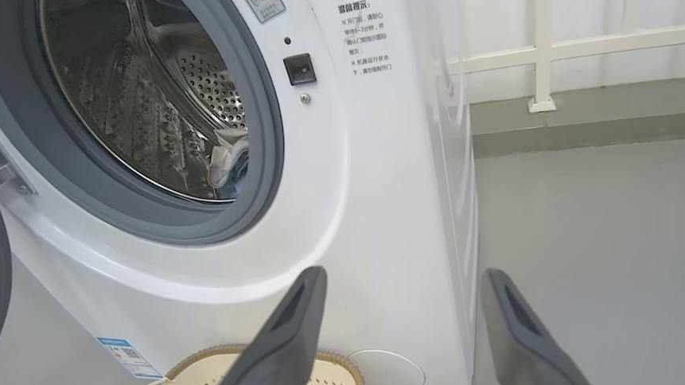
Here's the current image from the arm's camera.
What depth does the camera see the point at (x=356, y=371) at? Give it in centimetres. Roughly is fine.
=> It's about 43 cm away.
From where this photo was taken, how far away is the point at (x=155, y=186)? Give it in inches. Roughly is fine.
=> Its depth is about 20 in.
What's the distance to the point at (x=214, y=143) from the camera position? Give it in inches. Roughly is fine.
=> Approximately 25 in.
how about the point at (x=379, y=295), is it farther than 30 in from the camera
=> No
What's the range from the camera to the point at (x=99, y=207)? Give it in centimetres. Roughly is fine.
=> I'd estimate 47 cm.
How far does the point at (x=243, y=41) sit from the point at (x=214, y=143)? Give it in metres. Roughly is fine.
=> roughly 0.36 m
